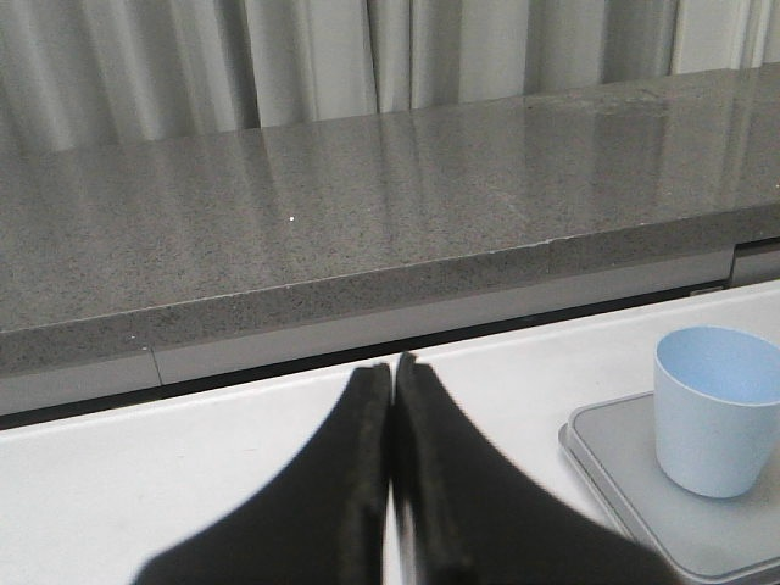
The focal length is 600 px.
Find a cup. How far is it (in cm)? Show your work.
Location: (711, 438)
Endpoints: (717, 327), (717, 496)
Span in the image = 496 − 327 = 169 px
Actual span ≈ 10.0 cm
Distance from the camera = focal length × actual span ÷ span in the image = 600 × 10.0 ÷ 169 = 35.5 cm
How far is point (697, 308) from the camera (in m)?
0.613
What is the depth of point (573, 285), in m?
0.606
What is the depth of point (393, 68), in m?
1.086
